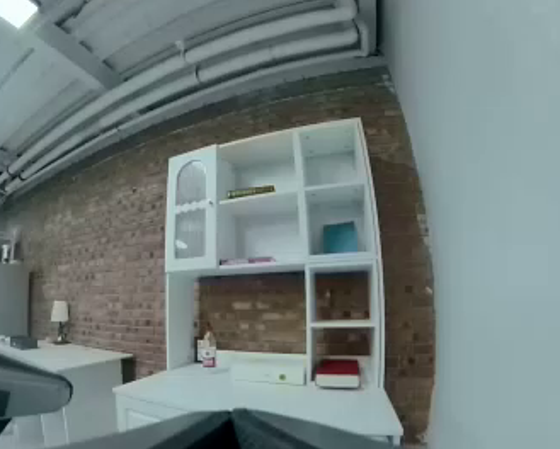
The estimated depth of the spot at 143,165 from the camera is 1.9 m.
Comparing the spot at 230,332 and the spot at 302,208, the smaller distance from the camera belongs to the spot at 302,208.
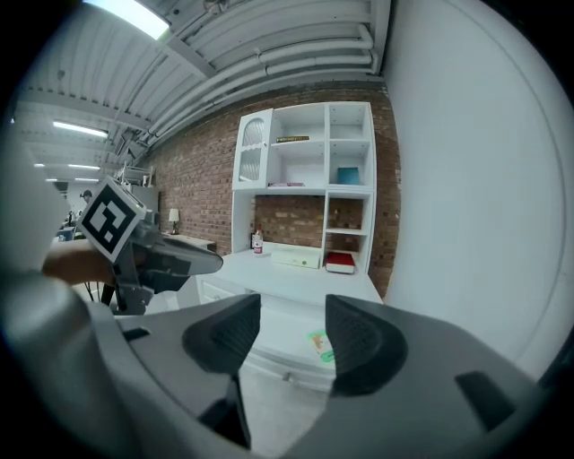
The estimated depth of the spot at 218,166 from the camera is 1.4 m.
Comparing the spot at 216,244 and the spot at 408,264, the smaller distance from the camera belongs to the spot at 408,264.
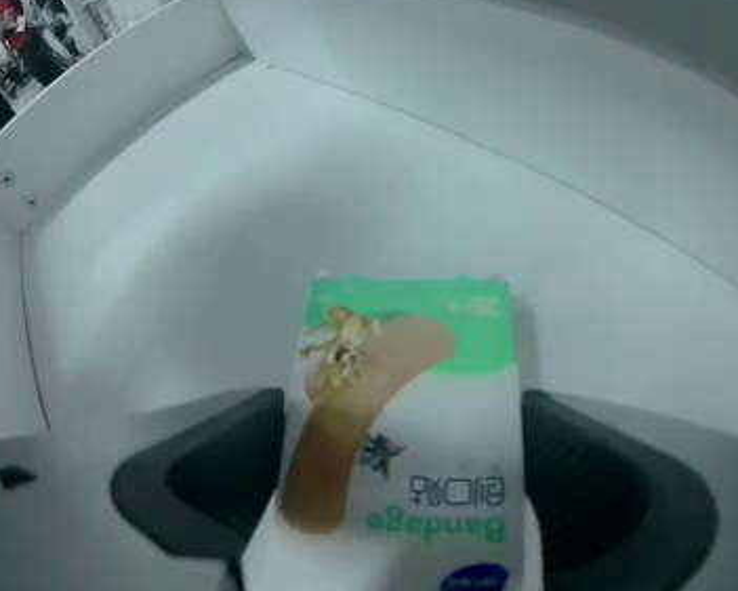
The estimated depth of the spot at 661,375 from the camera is 0.1 m.
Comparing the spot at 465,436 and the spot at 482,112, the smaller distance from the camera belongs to the spot at 465,436.
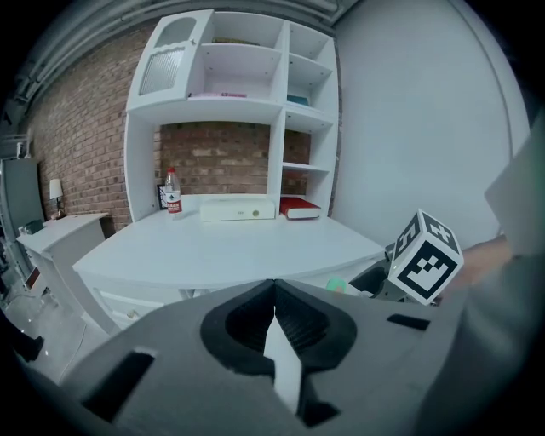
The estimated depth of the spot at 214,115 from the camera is 0.5 m.
